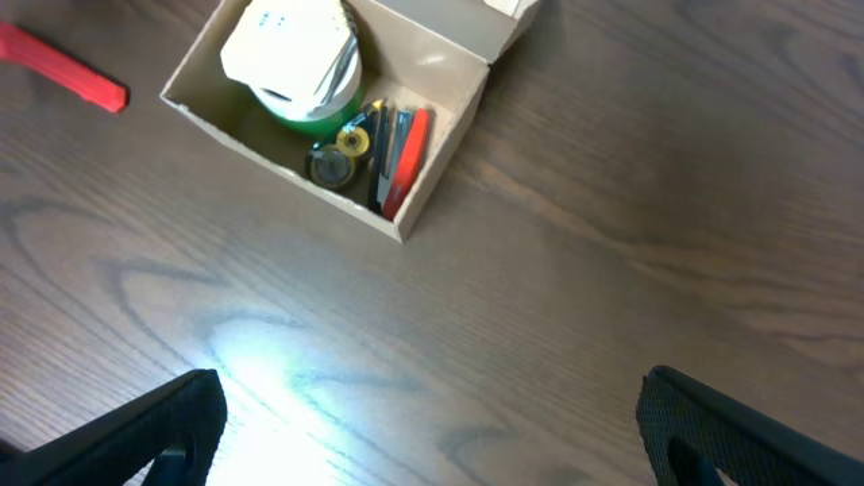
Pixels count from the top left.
**up or down, tool frame, gripper line to the box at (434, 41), how far
(a) 2.8 inches down
(b) 2.8 inches up**
b

**Which side of the fingers is the box on, and how far over? Give it in inches.**
0.1 inches right.

**Is the box still farther away than 20 inches along the line the tool tip is pointing?
(a) Yes
(b) No**
b

